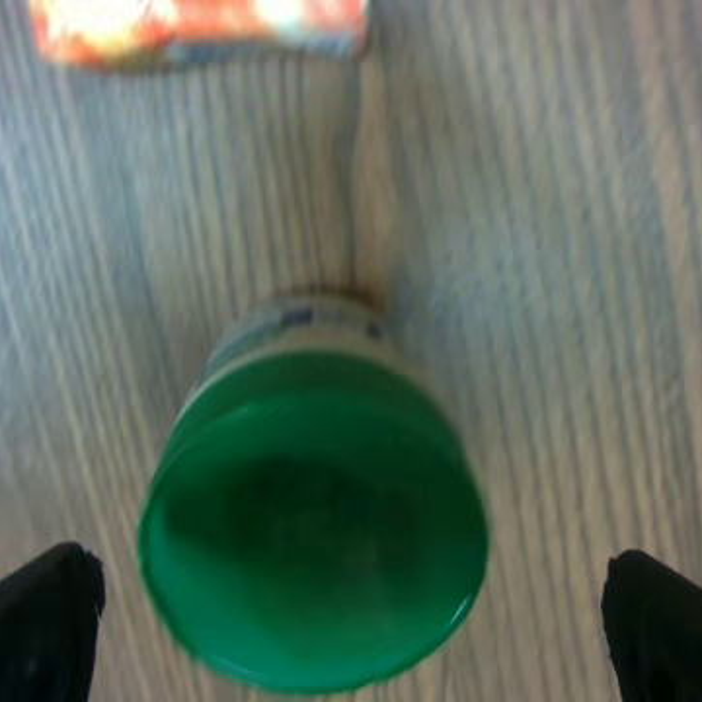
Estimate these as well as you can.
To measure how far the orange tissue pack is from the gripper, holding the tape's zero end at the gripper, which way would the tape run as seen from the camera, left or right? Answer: left
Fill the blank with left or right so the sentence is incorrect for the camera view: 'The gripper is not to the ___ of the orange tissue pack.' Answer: right
